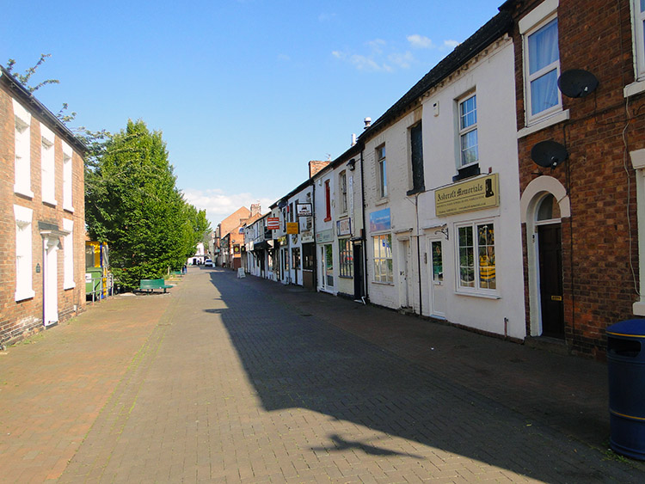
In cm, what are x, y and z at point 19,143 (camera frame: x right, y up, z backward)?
(-732, 239, -1121)

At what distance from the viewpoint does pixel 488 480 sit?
12.2 feet

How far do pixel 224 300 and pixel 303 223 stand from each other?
313 inches

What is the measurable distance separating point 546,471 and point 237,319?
37.6ft

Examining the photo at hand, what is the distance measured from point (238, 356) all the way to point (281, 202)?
26.2 m

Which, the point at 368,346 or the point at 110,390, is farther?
the point at 368,346

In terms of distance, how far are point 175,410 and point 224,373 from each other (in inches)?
72.7

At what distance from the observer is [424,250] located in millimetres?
12492

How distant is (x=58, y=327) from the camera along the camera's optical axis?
12688 millimetres

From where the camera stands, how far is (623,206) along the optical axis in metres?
6.56

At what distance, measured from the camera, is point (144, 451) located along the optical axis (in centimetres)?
457

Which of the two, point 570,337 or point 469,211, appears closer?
point 570,337

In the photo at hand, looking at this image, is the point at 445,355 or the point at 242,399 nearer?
the point at 242,399

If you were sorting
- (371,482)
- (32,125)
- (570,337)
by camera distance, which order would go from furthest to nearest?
(32,125) > (570,337) > (371,482)

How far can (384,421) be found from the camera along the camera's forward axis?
512 centimetres

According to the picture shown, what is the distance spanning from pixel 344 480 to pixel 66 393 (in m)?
4.79

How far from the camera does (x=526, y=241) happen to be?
8.58 meters

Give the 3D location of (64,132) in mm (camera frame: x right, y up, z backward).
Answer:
(-7714, 3271, -13898)

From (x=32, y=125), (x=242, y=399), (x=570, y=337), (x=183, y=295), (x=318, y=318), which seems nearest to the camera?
(x=242, y=399)

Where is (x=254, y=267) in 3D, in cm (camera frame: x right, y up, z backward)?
(-765, -289, -5194)

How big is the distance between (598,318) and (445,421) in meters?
3.51

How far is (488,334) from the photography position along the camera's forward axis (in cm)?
976

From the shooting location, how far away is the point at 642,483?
11.7 ft
